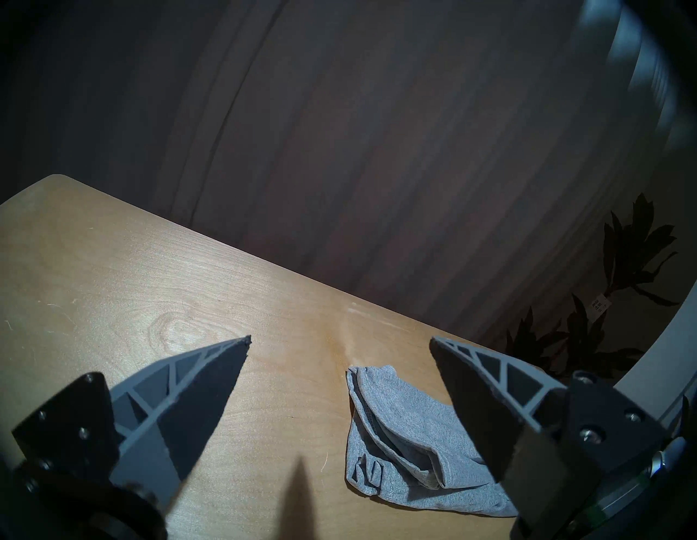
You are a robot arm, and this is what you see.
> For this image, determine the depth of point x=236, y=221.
914 mm
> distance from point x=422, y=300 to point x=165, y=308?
1109 mm
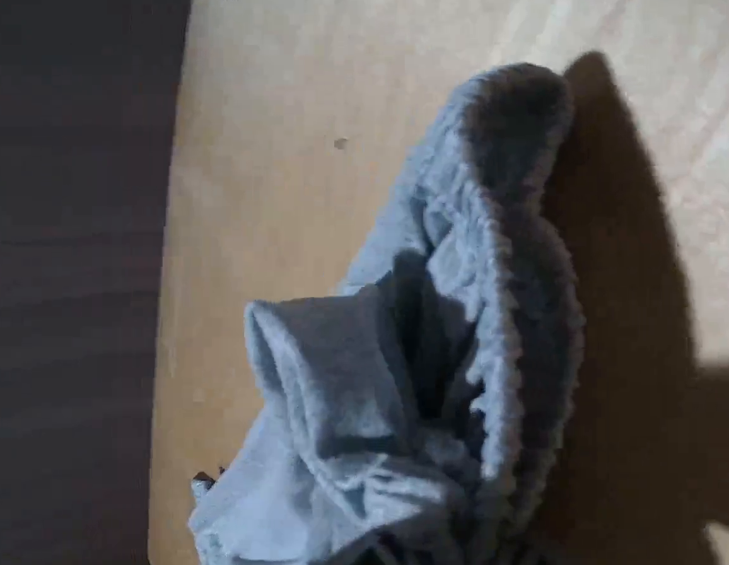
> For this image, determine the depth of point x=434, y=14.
168 mm
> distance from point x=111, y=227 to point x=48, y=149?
189 mm
